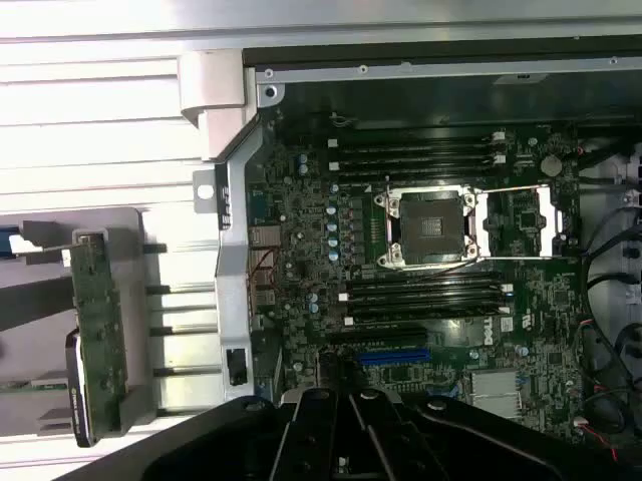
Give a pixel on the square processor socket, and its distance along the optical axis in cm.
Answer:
(430, 225), 36.0 centimeters
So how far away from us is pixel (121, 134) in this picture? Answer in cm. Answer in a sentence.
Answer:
The scene depth at pixel (121, 134) is 36.9 centimeters.
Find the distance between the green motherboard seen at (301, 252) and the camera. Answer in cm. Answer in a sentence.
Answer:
The depth of the green motherboard seen at (301, 252) is 35.8 centimeters.
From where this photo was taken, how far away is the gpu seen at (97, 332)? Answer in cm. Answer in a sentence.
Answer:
In camera coordinates, the gpu seen at (97, 332) has a depth of 31.2 centimeters.
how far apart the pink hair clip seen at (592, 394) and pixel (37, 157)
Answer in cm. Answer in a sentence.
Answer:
I can't tell, because I don't see any pink hair clip.
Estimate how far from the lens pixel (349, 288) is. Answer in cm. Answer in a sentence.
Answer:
Seen from the camera, pixel (349, 288) lies at a depth of 35.6 centimeters.
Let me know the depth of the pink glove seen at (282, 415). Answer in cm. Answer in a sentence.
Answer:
I'd need a view that shows the pink glove, and this one doesn't.
